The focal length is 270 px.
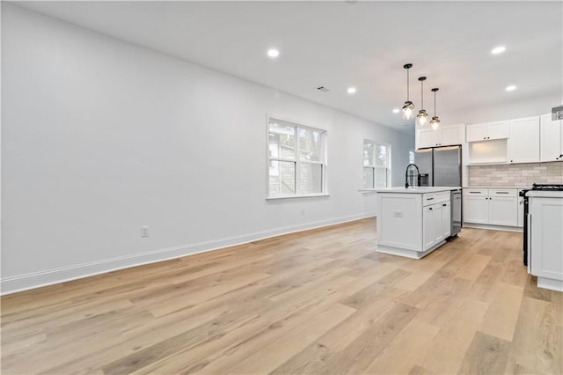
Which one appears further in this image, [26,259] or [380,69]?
[380,69]

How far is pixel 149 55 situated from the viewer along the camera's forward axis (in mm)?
3457

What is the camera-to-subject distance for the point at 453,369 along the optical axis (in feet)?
4.83

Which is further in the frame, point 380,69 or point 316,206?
point 316,206

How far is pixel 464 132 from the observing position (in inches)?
235

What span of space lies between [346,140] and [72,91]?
217 inches

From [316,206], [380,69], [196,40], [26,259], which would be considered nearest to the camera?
[26,259]

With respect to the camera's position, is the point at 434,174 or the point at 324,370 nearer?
the point at 324,370

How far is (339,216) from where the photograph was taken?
6.56 meters

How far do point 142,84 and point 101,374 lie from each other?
311cm

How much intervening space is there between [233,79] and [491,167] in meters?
5.79

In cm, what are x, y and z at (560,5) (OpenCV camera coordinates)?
(275, -179, 263)

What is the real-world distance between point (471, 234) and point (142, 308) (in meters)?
5.62

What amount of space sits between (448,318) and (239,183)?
3309 millimetres

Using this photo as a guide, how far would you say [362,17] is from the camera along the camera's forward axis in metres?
2.80

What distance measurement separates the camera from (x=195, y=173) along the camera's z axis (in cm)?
390

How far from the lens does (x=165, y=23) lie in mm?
2932

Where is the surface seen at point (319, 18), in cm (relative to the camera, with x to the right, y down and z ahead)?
(40, -179, 282)

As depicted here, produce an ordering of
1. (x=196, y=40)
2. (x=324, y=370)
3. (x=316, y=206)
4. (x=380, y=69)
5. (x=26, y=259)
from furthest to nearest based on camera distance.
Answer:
(x=316, y=206) > (x=380, y=69) > (x=196, y=40) > (x=26, y=259) > (x=324, y=370)

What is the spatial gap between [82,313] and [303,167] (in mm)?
4465

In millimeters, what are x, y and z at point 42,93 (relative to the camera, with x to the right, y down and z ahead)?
(-2434, -955, 2727)

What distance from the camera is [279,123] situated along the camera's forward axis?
527cm

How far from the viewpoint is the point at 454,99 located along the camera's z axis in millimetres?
5566
